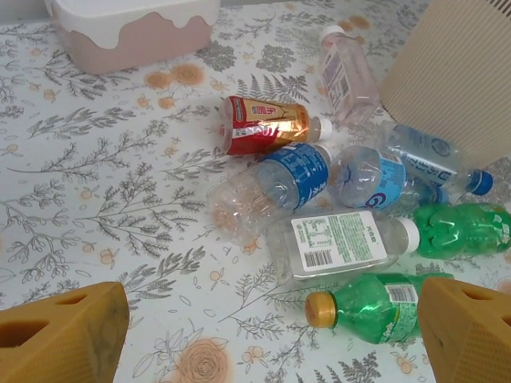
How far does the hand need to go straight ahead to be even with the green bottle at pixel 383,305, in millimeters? That'd be 159 millimeters.
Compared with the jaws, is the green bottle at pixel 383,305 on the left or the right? Looks like right.
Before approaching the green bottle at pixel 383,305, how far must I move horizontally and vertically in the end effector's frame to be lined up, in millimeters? It's 99 millimeters right and 172 millimeters down in the gripper's frame.
